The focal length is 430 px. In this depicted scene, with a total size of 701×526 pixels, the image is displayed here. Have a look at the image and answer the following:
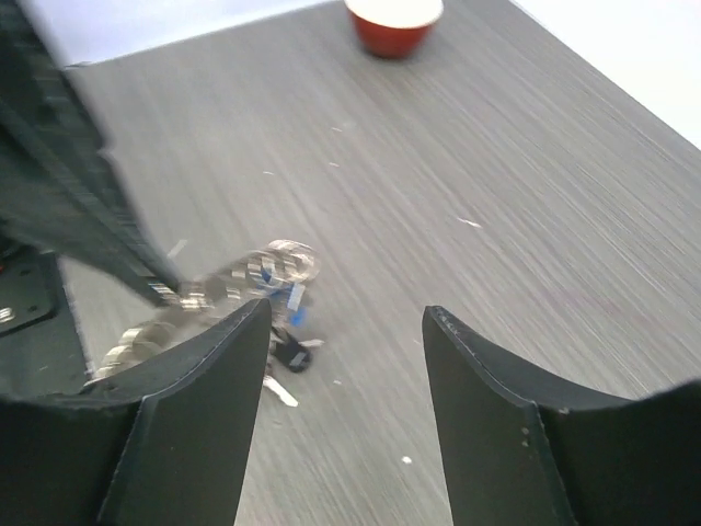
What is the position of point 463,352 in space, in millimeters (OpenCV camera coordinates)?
(26, 21, 99)

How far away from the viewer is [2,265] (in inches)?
15.01

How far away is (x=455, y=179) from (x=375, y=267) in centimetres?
14.8

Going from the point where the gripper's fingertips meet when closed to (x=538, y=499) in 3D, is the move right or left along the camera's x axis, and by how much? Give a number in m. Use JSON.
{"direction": "right", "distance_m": 0.031}

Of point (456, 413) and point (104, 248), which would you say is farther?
point (104, 248)

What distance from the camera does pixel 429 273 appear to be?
0.411m

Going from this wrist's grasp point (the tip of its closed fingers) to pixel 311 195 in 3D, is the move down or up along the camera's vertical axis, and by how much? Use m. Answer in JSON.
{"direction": "up", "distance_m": 0.088}

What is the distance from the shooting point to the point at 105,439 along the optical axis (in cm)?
5.2

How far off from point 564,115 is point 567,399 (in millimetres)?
565

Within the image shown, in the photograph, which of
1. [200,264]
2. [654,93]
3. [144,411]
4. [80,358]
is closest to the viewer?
[144,411]

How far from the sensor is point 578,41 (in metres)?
0.622

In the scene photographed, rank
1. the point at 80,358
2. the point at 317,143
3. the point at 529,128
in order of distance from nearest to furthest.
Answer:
the point at 80,358 < the point at 317,143 < the point at 529,128

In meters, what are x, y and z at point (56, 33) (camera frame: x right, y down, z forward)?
(-0.381, -0.295, 0.546)

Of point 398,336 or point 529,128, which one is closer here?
point 398,336

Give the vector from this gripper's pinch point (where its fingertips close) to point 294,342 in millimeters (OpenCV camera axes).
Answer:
(-46, 50, 214)

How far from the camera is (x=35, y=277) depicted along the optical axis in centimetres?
37.9

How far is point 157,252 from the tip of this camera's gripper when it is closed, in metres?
0.084

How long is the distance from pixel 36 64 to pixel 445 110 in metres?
0.468

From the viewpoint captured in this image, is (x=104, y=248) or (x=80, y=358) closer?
(x=104, y=248)

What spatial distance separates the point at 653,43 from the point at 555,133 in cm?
18.8

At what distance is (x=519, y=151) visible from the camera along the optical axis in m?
0.501

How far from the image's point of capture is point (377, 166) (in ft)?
1.561

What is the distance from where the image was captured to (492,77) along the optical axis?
22.35 inches

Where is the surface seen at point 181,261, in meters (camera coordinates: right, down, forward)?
(-0.160, -0.001, 0.402)

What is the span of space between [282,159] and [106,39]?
33.5 cm

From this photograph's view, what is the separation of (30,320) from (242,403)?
0.345 meters

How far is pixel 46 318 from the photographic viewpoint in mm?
365
